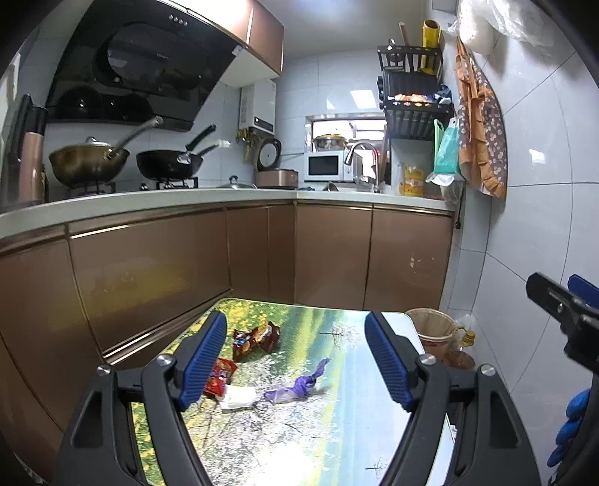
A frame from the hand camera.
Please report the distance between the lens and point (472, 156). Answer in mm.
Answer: That's 678 mm.
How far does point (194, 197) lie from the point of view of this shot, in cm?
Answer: It's about 64.8 cm away.
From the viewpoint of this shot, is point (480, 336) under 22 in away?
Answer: no
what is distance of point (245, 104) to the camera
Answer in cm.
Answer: It's 147.3 cm away.
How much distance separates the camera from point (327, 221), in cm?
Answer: Roughly 128.8 cm.
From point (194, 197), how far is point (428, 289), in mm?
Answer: It comes to 1221 mm.
